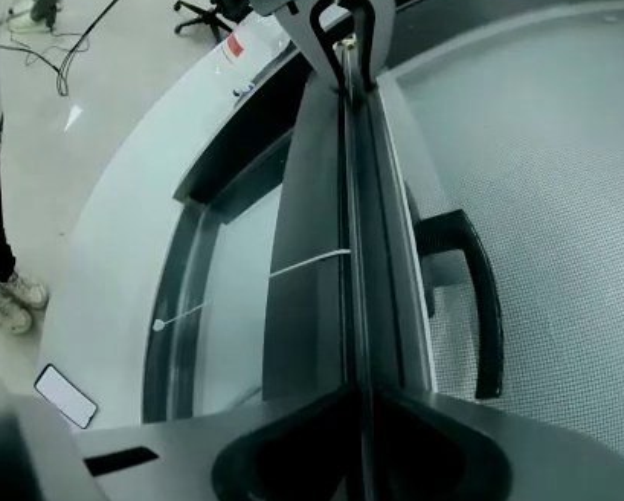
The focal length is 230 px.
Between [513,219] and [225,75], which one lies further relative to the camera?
[225,75]

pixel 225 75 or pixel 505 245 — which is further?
pixel 225 75

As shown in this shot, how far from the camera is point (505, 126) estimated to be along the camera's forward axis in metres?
0.166

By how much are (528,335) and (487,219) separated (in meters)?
0.096

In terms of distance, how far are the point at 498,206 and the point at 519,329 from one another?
0.100 m

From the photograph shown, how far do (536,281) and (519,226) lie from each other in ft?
0.150

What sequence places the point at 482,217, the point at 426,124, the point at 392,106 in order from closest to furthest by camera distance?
the point at 482,217, the point at 426,124, the point at 392,106

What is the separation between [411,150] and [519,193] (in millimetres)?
133

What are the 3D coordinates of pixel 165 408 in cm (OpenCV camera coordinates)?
(-40.4, 39.4, 49.9)

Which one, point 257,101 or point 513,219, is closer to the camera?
point 513,219

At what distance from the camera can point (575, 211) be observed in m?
0.100

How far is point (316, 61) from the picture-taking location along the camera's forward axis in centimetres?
18.7

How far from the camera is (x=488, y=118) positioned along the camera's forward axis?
0.183 metres

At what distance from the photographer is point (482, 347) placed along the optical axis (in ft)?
0.332

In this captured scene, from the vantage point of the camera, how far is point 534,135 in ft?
0.462

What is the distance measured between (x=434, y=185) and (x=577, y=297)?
0.156 m

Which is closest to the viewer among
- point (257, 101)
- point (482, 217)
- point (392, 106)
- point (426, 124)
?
point (482, 217)

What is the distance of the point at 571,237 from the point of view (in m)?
0.099

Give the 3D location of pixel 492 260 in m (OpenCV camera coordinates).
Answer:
(0.132, 0.005, 0.137)

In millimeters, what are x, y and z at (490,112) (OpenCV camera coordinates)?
(183, -157, 184)

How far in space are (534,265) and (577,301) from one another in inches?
1.55

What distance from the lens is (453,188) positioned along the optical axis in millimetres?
183

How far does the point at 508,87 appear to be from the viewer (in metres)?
0.177
